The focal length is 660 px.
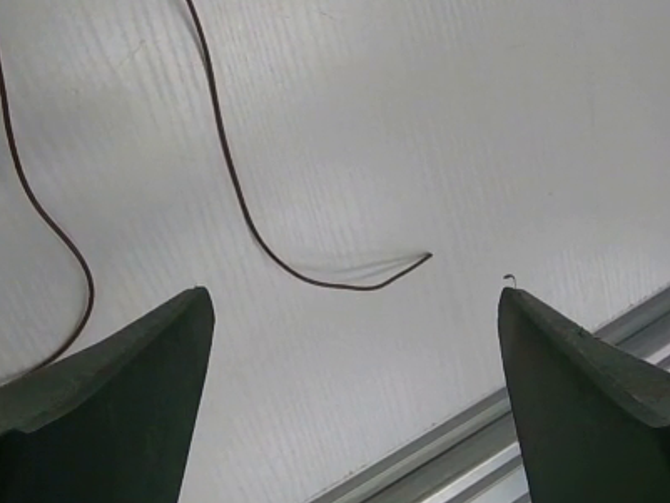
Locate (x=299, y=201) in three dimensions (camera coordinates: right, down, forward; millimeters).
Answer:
(-14, -21, 274)

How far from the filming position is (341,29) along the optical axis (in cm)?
26.1

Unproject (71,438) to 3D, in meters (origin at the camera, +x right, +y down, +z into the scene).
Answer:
(-0.033, 0.023, 0.083)

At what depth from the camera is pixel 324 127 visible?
270mm

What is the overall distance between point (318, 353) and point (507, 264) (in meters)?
0.109

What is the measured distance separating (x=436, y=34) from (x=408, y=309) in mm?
127

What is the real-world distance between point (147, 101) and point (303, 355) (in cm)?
12.7

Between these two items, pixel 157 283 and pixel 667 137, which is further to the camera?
pixel 667 137

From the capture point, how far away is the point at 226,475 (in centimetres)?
29.4

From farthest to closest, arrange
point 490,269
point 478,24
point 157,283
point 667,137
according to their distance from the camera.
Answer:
point 667,137 > point 490,269 > point 478,24 > point 157,283

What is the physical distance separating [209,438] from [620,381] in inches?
8.88

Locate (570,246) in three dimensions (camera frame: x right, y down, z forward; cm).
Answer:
(12.7, -0.3, 34.9)

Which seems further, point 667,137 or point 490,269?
point 667,137

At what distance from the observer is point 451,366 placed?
0.335m

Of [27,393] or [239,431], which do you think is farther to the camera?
[239,431]

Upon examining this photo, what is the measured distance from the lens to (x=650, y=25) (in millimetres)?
332

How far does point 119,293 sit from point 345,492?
0.505 feet

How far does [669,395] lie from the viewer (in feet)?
0.276

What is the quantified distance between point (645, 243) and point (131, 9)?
304 millimetres

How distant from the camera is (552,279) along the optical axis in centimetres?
35.0

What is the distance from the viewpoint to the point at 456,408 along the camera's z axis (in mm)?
345

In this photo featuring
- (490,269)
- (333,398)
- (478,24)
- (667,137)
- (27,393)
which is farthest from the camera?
(667,137)

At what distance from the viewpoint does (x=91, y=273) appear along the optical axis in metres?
0.246
